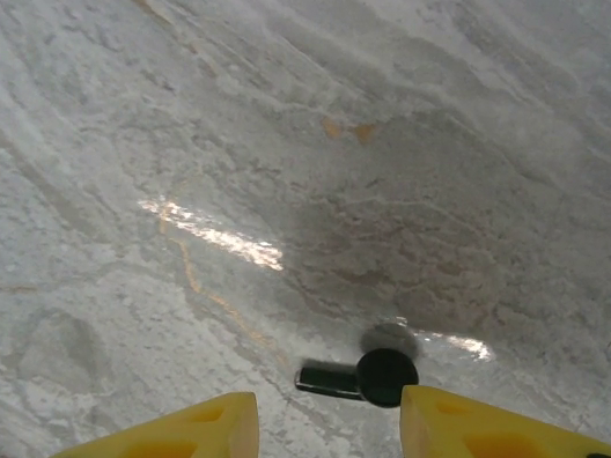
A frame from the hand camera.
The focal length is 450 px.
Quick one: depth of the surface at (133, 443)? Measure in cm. 7 centimeters.
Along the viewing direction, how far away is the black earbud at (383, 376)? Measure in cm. 11 centimeters.
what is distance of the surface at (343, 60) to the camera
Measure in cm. 10 centimeters.
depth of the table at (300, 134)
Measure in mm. 104 millimeters.
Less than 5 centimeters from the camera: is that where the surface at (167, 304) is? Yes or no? No.
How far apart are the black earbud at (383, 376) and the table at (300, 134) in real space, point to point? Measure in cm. 6 centimeters.
